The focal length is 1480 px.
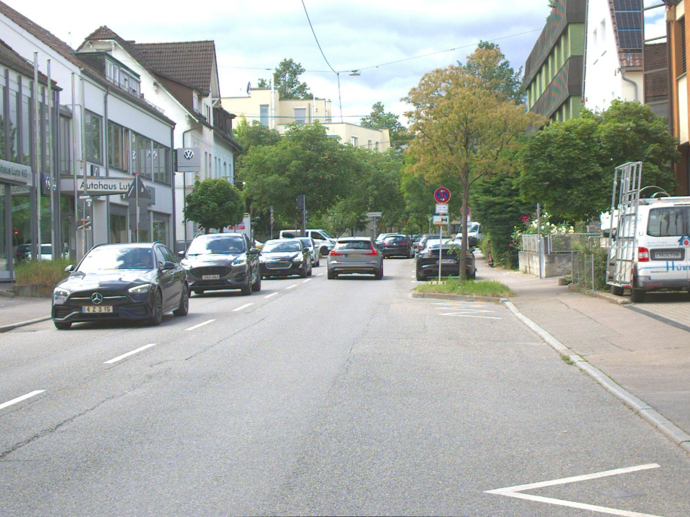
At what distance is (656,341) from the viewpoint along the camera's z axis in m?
19.7

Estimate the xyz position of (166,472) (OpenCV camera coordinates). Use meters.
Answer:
(-1.14, 1.36, 9.46)

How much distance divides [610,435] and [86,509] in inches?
185

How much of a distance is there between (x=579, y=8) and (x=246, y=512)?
2109 inches

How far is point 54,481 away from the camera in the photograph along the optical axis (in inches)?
356

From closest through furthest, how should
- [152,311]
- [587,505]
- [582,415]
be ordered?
[587,505] < [582,415] < [152,311]

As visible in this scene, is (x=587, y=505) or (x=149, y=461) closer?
(x=587, y=505)

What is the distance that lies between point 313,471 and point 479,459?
1.27 m

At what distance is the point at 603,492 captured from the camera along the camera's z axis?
28.5 ft

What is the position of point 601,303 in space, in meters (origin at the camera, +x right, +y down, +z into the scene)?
(4.99, 0.86, 28.74)

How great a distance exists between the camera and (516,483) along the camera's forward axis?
9047 mm

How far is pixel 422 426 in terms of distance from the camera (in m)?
11.7

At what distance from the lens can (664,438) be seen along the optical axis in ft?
36.5

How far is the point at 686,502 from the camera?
846 centimetres

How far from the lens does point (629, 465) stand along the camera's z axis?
32.1ft

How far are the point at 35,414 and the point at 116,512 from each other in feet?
14.7

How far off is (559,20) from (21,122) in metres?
32.3

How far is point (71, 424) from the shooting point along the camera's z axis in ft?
38.7

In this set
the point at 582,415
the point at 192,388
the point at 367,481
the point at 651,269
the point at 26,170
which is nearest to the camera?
the point at 367,481

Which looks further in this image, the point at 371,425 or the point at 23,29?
the point at 23,29

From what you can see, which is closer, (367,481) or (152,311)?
(367,481)

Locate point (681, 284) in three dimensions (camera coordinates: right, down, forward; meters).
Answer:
(6.36, 0.48, 27.95)

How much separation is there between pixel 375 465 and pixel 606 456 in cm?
164
